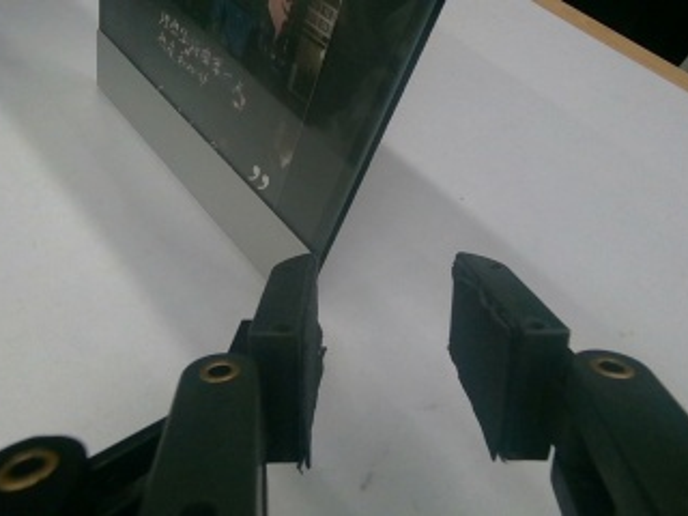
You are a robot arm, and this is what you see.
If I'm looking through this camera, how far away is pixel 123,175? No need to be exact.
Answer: 20cm.
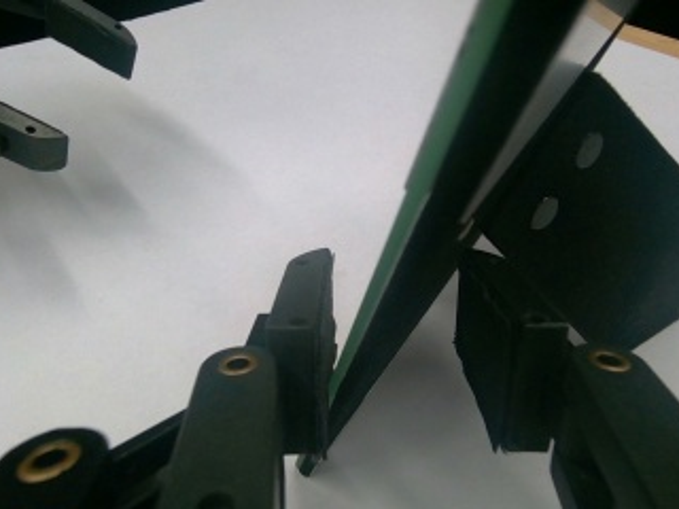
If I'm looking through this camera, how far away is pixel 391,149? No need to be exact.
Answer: 27cm.
